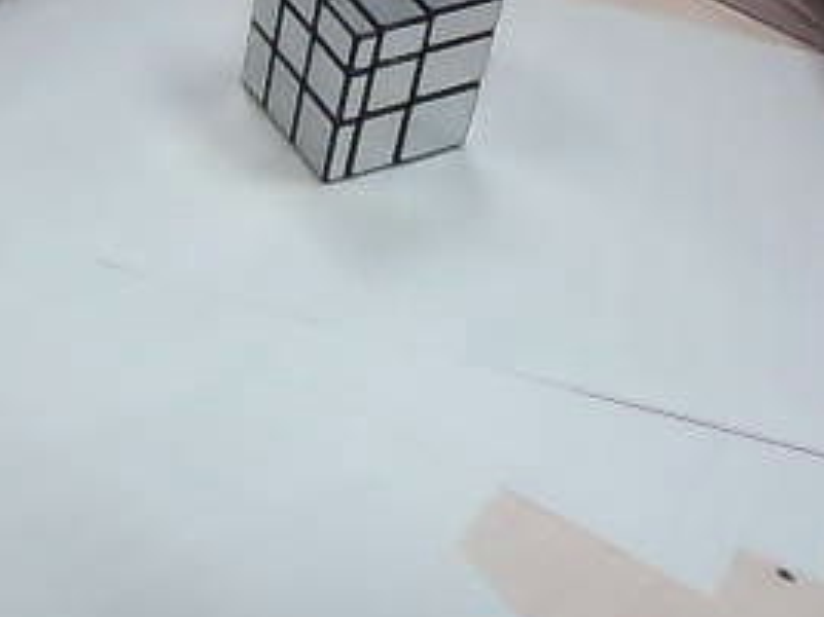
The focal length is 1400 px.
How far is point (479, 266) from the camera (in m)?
0.455
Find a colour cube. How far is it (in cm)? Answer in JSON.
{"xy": [374, 13], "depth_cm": 43.2}
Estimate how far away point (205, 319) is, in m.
0.426
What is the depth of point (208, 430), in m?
0.400
